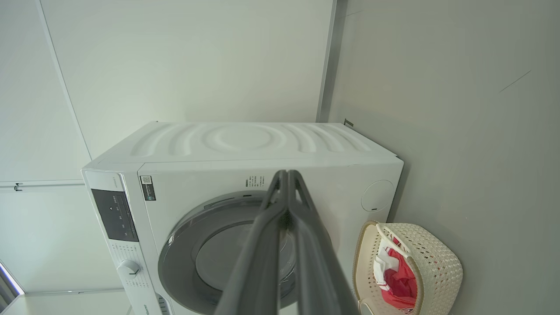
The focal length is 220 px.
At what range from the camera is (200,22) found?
0.733 meters

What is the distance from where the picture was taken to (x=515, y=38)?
27.8cm

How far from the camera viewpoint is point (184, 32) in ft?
2.381
